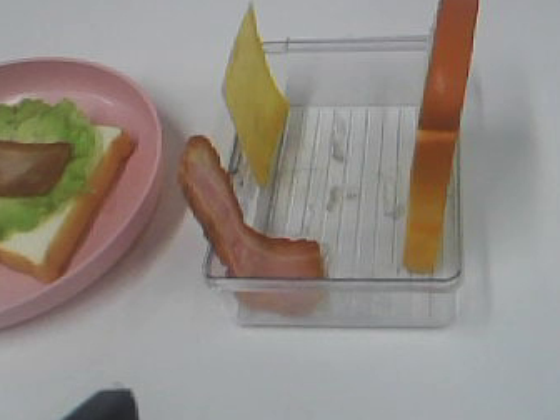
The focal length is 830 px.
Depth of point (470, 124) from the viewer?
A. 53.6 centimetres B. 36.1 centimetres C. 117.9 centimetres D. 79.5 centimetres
A.
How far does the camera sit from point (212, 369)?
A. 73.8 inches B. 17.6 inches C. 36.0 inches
B.
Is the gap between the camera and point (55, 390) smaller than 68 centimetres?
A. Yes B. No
A.
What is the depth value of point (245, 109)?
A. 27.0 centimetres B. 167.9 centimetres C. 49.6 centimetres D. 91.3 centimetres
C.
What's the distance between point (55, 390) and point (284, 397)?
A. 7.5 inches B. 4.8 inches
B.
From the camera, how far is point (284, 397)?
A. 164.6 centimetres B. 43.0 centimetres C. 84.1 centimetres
B.
